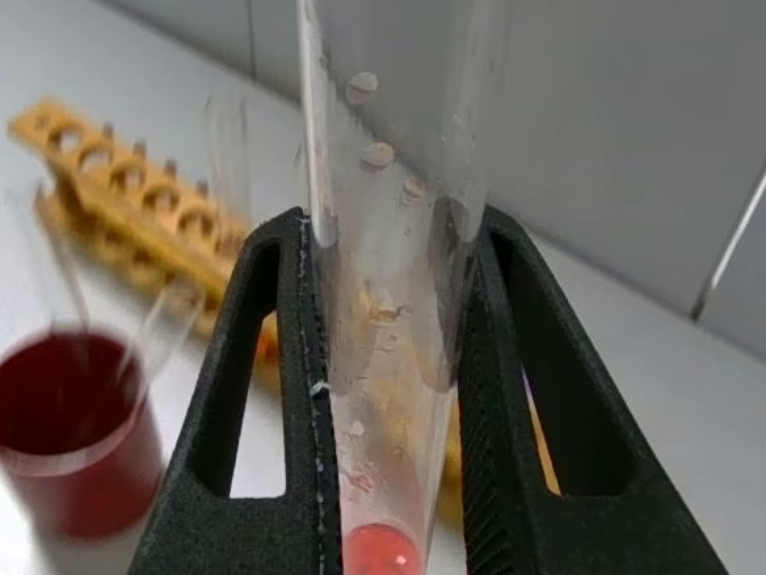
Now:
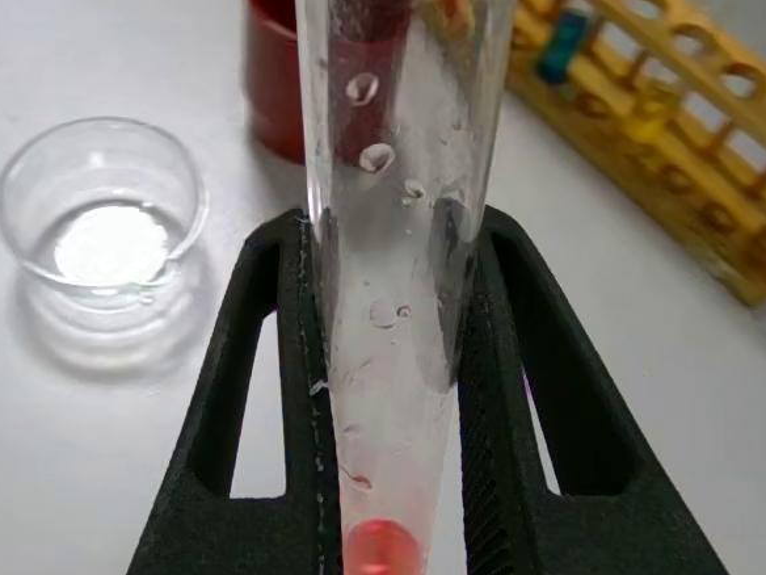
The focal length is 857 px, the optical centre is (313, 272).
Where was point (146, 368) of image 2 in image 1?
out of view
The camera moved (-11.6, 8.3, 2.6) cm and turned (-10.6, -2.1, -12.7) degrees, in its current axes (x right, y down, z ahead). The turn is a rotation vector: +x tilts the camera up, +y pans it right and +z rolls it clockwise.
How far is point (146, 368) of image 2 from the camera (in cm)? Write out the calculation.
Match in image 1: out of view, so can't triangulate
Depth by eye ≈ 36.6 cm
